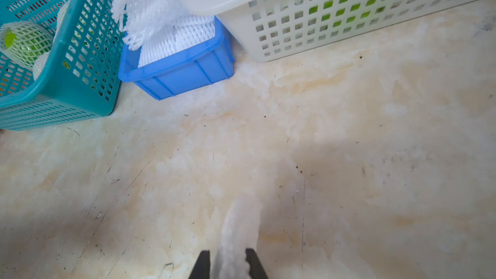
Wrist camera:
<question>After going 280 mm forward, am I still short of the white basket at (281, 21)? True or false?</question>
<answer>false</answer>
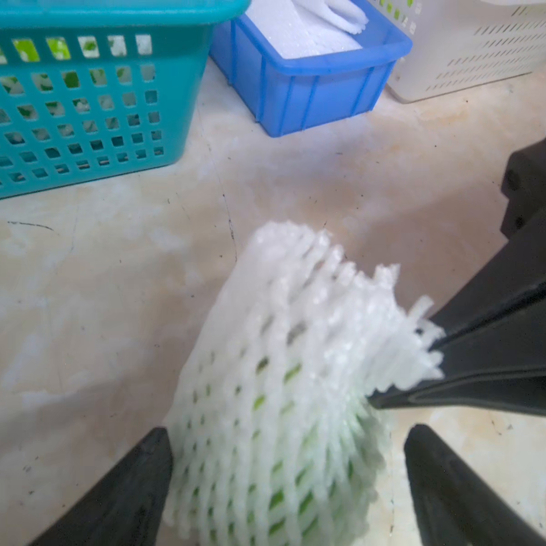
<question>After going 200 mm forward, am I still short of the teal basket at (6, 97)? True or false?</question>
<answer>false</answer>
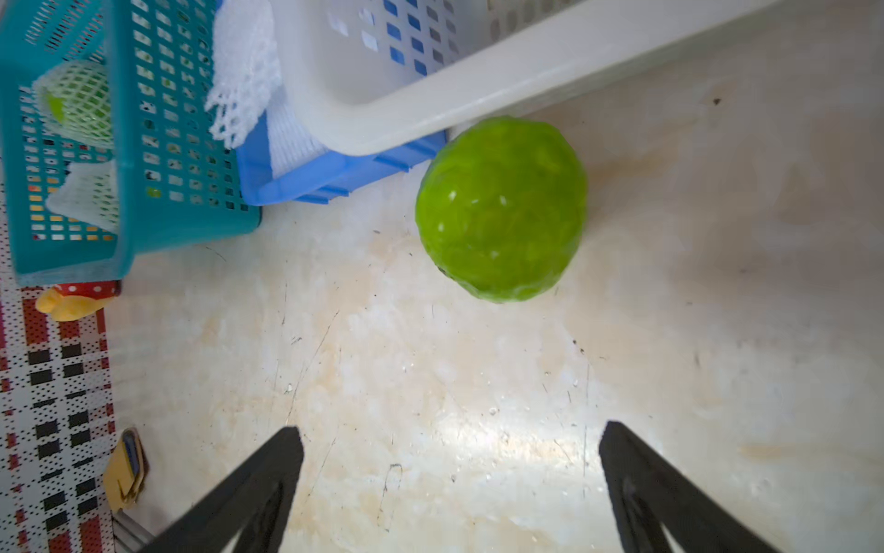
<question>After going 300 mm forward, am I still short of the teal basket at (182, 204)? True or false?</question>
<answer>false</answer>
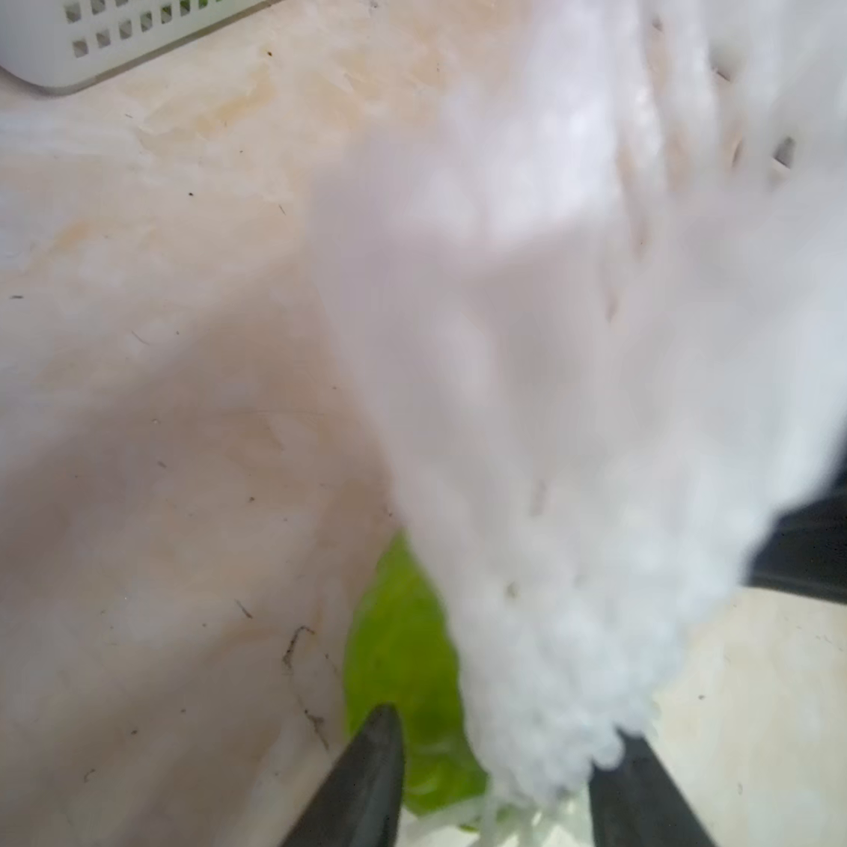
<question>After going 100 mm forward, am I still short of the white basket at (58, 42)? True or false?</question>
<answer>true</answer>
